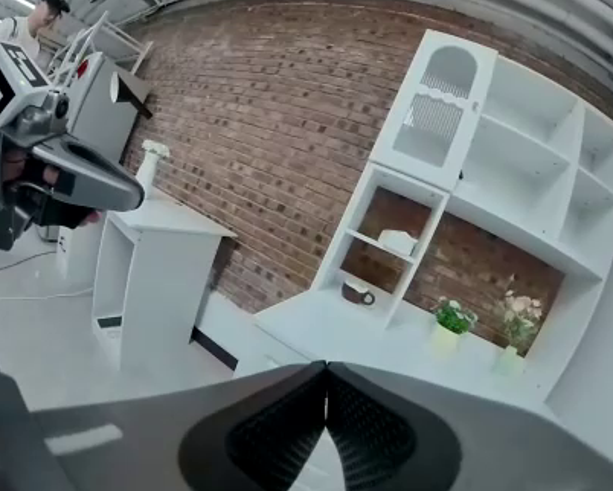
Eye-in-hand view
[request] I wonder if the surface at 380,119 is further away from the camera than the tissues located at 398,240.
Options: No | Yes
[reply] Yes
